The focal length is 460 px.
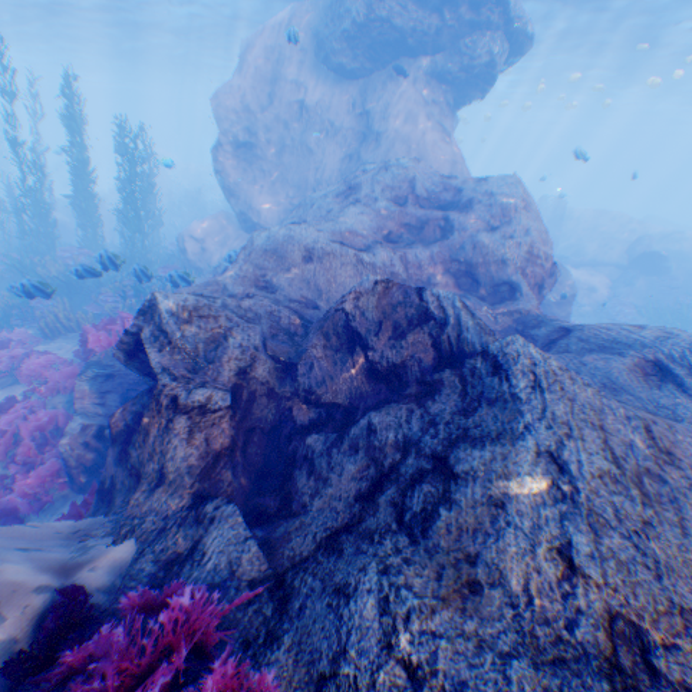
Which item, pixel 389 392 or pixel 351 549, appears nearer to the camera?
pixel 351 549

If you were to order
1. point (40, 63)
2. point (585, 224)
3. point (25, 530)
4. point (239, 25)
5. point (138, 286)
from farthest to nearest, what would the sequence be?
1. point (40, 63)
2. point (585, 224)
3. point (239, 25)
4. point (138, 286)
5. point (25, 530)

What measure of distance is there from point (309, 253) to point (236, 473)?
4.82 metres

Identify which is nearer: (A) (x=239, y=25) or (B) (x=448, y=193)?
(B) (x=448, y=193)

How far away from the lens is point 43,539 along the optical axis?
4071 mm

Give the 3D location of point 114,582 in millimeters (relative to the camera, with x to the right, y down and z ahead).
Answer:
(-1774, 1812, 3442)

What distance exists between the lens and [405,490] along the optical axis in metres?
3.71

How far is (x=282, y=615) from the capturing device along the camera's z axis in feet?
9.39

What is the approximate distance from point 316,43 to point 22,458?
16.8 metres

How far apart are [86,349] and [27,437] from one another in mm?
2140

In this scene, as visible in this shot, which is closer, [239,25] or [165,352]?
[165,352]

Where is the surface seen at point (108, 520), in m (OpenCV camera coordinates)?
(-2.32, 1.71, 4.41)

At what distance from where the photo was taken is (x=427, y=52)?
16108 millimetres

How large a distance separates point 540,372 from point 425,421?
3.70 feet

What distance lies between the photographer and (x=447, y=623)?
2507 mm

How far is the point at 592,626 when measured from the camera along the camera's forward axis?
8.51 feet

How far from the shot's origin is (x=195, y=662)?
8.46ft

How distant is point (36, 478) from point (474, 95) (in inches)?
717

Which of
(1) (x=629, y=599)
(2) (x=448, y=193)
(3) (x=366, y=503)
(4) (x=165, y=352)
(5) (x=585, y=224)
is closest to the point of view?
(1) (x=629, y=599)

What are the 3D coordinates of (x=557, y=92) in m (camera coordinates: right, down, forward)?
(21.58, -25.72, 47.92)

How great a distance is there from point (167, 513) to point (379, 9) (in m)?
17.0

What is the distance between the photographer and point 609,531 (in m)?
3.06

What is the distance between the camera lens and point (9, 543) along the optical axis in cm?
374
